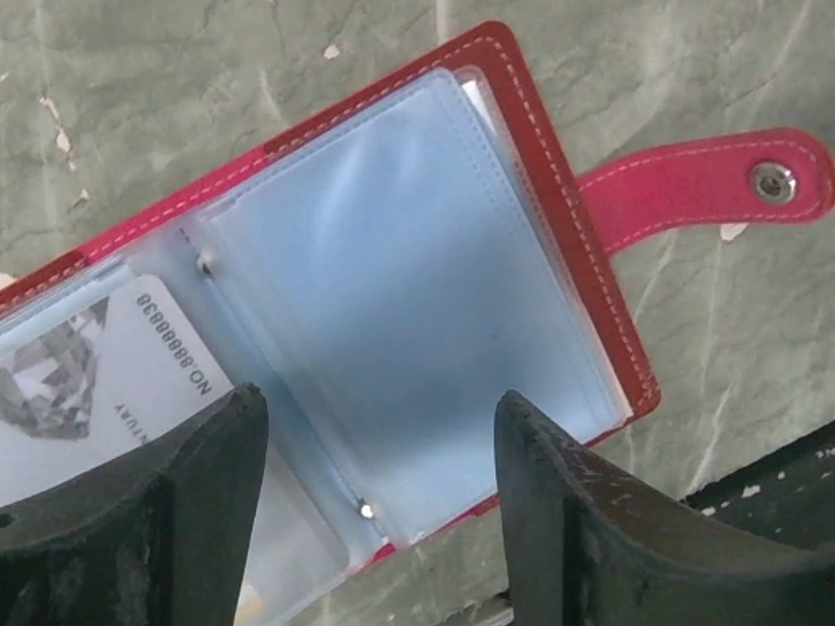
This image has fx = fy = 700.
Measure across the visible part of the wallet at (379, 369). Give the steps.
Real span ≈ 9.8 cm
Edge pixels: (252, 150), (465, 516)
Span in the image = √((465 − 252)² + (516 − 150)²) = 423 px
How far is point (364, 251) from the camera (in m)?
0.15
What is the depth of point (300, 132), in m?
0.14
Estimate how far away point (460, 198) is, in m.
0.15
